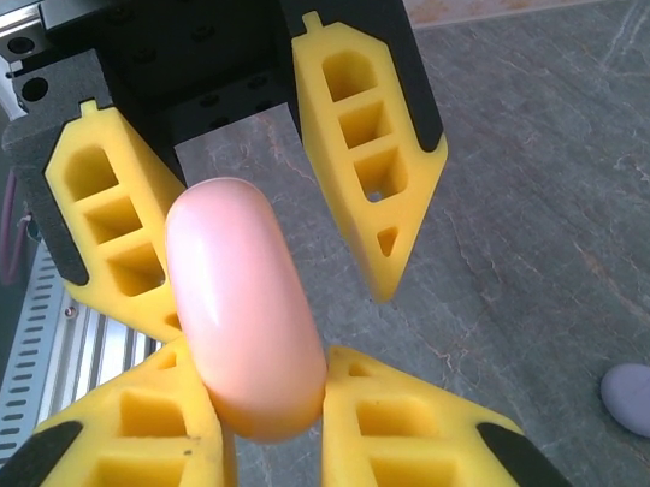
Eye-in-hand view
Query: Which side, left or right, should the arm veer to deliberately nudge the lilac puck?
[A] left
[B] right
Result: [B]
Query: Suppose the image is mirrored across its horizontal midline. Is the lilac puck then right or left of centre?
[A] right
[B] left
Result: [A]
